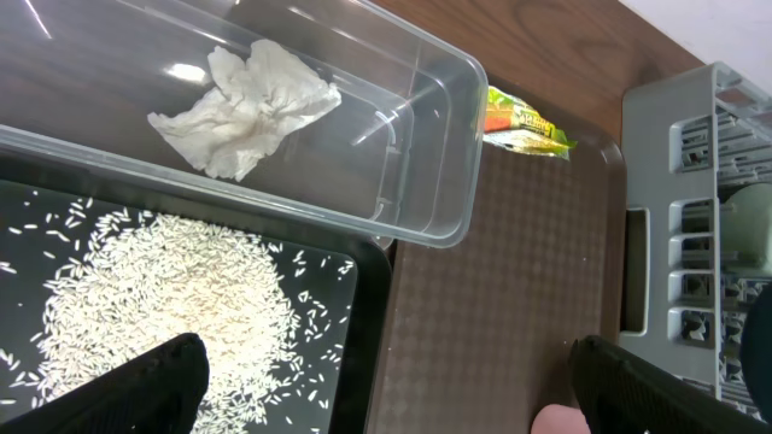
From the camera's view, is the claim 'the white tissue is not right of the snack wrapper' mistaken? no
To push the snack wrapper away from the white tissue, which side of the snack wrapper does my hand go on, left or right, from the camera's view? left
Gust hitting the rice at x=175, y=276 on its outward-facing side: would it move right or left in the photo? right
A list sorted from nearest to farthest from the camera puts the rice before the snack wrapper. Is that order wrong or correct? correct
If the camera's view of one object were obstructed by the other after lining them up, which would be getting obstructed, the snack wrapper or the white tissue? the snack wrapper
Assuming grippers parked at each side edge of the image and the closer one picks things up, will the right gripper pick up the rice? no
